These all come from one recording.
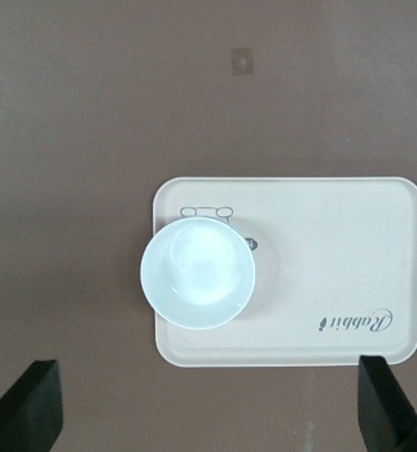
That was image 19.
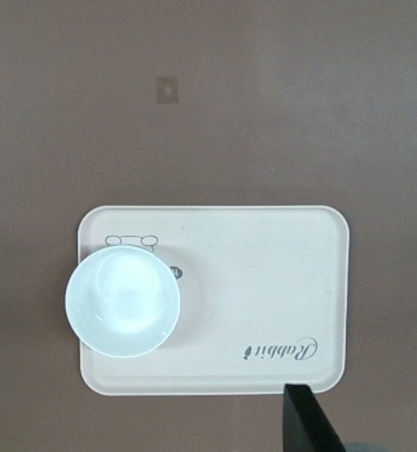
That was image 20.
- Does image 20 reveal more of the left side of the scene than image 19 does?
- No.
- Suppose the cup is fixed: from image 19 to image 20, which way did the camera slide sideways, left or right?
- Right.
